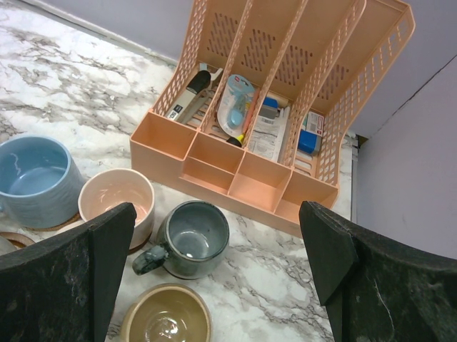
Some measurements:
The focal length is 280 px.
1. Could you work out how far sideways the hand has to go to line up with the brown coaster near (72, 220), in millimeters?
Left: 215 mm
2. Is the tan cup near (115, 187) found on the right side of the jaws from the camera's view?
No
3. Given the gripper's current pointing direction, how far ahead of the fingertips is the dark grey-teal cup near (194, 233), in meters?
0.120 m
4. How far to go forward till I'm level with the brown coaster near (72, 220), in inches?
4.8 in
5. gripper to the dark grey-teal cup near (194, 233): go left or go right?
Left
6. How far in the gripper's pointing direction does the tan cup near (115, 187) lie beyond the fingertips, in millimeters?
149 mm
